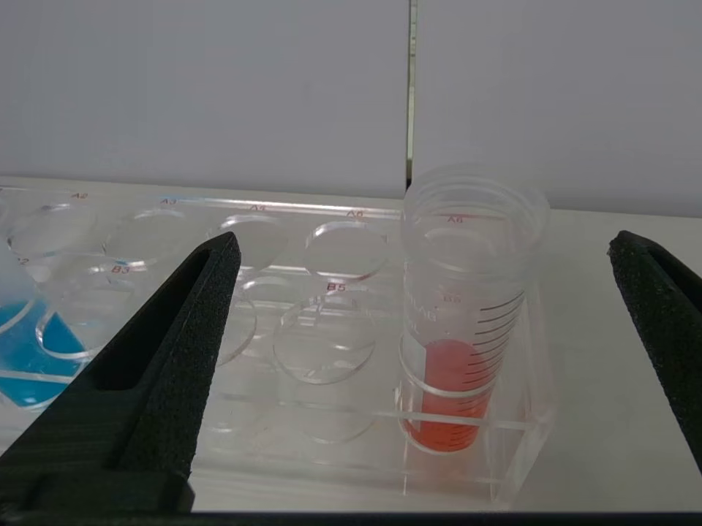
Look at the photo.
Comparing pixel (633, 103) with pixel (543, 245), the nearer to the camera is pixel (633, 103).
In camera coordinates, pixel (523, 327) has a depth of 24.1 centimetres.
Measured point to point, pixel (449, 71) and pixel (633, 103) are 10.1 centimetres apart.
The estimated depth of pixel (682, 33) from the camera is 21.2 centimetres.
From where the picture was taken, pixel (249, 253) is about 27.5 centimetres away.
The distance of pixel (303, 81) from pixel (543, 245) is about 17.1 centimetres.
From where the picture was taken, pixel (449, 71) is about 24.3 centimetres away.
